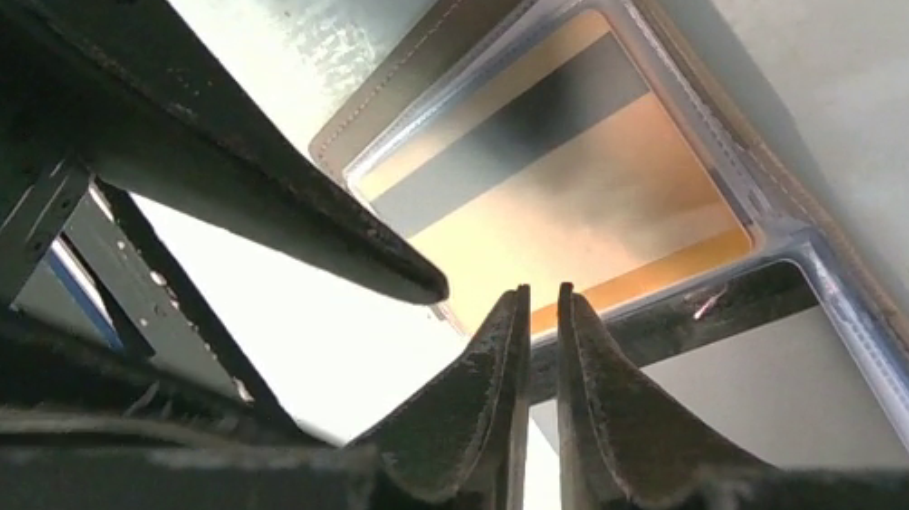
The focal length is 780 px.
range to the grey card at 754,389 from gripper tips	0.054 m.
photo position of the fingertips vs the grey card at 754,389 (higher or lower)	Higher.
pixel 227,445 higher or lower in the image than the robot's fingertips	Lower.
